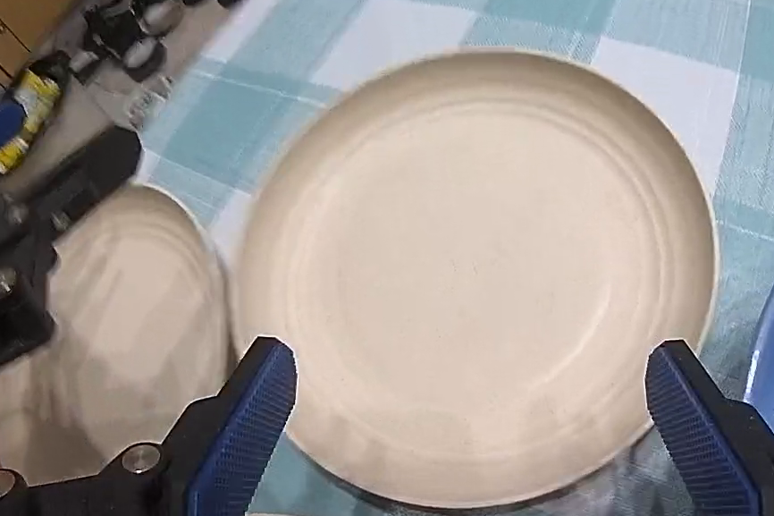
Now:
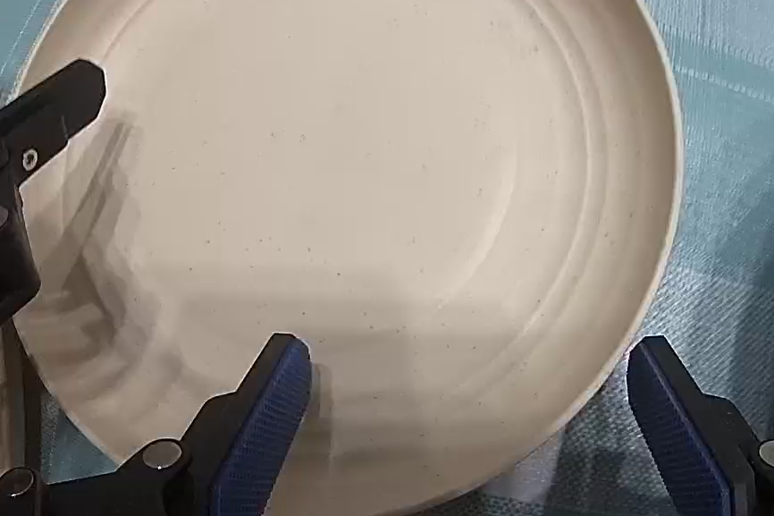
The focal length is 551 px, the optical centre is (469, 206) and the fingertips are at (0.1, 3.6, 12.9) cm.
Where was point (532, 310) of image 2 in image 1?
[606, 390]
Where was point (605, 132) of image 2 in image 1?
[673, 277]
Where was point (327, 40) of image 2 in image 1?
[492, 193]
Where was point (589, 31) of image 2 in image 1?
[670, 203]
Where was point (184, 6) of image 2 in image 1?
[388, 153]
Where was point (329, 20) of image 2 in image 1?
[494, 179]
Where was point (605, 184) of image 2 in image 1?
[668, 312]
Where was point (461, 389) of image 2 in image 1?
[549, 440]
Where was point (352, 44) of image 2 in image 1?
[509, 198]
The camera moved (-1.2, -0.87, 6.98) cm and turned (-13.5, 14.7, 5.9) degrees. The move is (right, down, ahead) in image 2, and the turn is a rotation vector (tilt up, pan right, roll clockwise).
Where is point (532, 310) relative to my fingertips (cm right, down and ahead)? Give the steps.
Same point in image 1: (606, 390)
Lens distortion: too large to triangulate
Depth by eye ≈ 13.5 cm
Right of the camera = (x - centre x) × depth / focal length = (532 - 469) × 13.5 / 551 = 1.5 cm
Down from the camera = (y - centre y) × depth / focal length = (310 - 206) × 13.5 / 551 = 2.5 cm
From the fingertips = (right, down, depth) - fingertips = (1.5, 2.5, 13.5) - (0.1, 3.6, 12.9) = (1.4, -1.1, 0.6) cm
Would the fingertips close on that exact spot? maybe
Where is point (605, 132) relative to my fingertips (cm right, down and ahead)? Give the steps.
Same point in image 1: (673, 277)
Lens distortion: too large to triangulate
Depth by eye ≈ 14.2 cm
Right of the camera = (x - centre x) × depth / focal length = (605 - 469) × 14.2 / 551 = 3.5 cm
Down from the camera = (y - centre y) × depth / focal length = (132 - 206) × 14.2 / 551 = -1.9 cm
From the fingertips = (right, down, depth) - fingertips = (3.5, -1.9, 14.2) - (0.1, 3.6, 12.9) = (3.4, -5.5, 1.3) cm
Would the fingertips close on that exact spot? no
